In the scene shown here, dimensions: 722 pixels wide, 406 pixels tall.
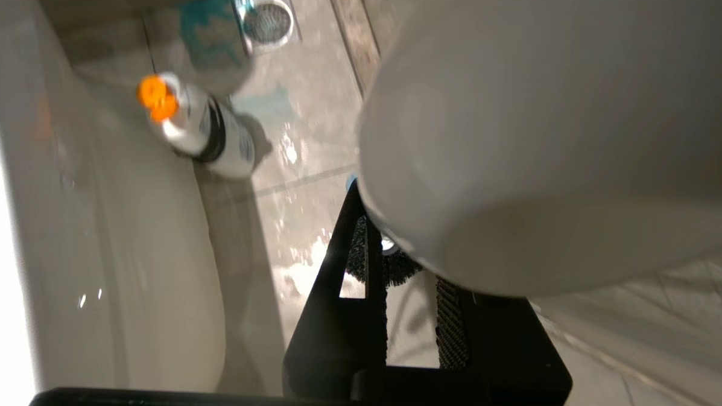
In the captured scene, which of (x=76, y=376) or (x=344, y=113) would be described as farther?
(x=344, y=113)

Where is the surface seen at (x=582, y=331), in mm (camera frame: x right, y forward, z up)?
(343, 587, -198)

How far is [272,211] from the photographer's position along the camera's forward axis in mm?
642

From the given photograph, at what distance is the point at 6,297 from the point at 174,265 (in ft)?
0.927

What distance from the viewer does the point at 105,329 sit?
0.291m

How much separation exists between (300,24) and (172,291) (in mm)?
485

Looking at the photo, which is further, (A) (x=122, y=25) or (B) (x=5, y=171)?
(A) (x=122, y=25)

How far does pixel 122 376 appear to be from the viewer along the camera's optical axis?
30.7cm

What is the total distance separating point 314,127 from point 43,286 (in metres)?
0.471

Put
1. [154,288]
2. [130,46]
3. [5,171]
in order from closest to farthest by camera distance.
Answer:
[5,171], [154,288], [130,46]

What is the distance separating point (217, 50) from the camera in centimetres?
67.5

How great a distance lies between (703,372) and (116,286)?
0.791 m

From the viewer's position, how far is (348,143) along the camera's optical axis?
64.6 cm

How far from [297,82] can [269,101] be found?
5.8cm

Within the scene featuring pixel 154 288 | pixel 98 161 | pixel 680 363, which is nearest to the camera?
pixel 98 161

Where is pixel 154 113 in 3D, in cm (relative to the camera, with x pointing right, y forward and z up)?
(-20.2, 38.3, 8.8)

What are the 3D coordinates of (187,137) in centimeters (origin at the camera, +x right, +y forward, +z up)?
(-19.3, 43.5, 7.3)

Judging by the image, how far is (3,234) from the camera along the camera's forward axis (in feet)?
0.753

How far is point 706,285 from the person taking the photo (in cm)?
59.1

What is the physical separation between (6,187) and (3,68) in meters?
0.081

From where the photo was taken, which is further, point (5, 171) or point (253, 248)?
point (253, 248)

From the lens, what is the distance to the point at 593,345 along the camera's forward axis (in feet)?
1.929

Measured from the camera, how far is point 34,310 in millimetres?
231
